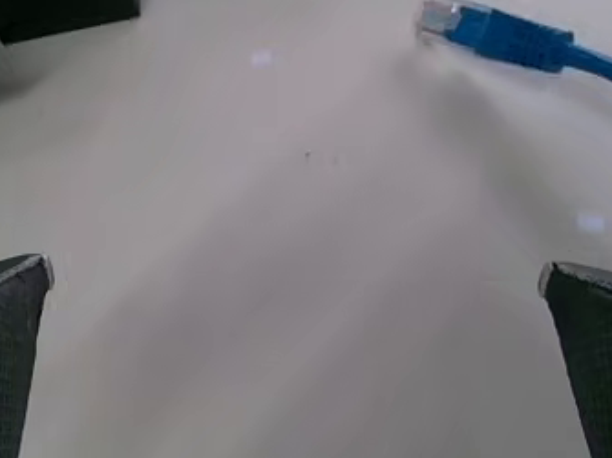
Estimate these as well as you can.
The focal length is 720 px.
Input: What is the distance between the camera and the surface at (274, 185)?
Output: 17.1 cm
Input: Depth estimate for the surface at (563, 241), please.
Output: 15.3 cm
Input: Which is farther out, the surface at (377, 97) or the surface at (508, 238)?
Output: the surface at (377, 97)
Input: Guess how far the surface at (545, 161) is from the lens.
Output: 16.7 cm
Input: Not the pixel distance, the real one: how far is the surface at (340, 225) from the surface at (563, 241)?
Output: 4.6 cm
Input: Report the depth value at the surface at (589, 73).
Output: 18.1 cm
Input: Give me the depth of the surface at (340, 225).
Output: 16.2 cm
